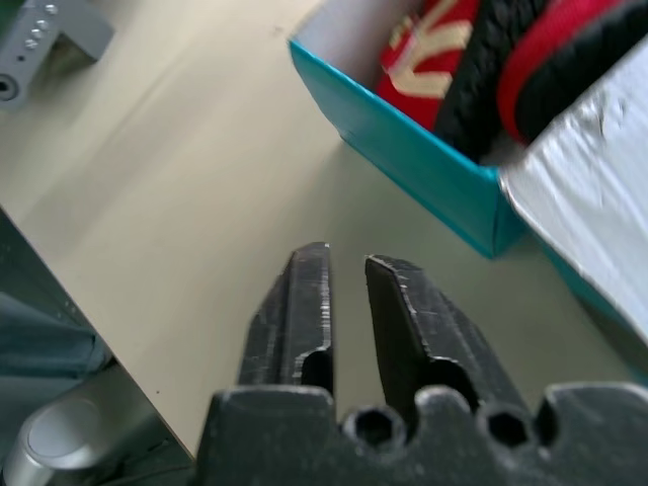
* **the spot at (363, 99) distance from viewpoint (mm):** 145
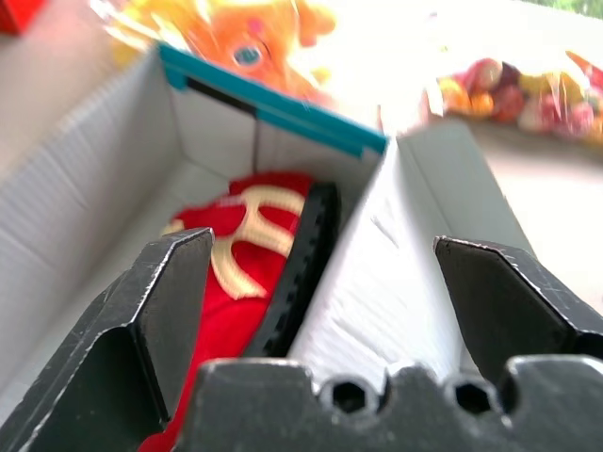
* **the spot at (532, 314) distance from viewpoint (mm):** 64
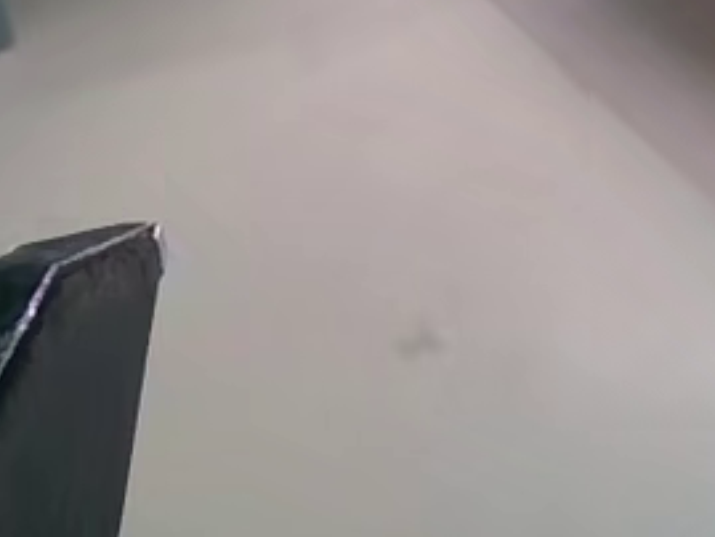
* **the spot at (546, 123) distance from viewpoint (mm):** 330
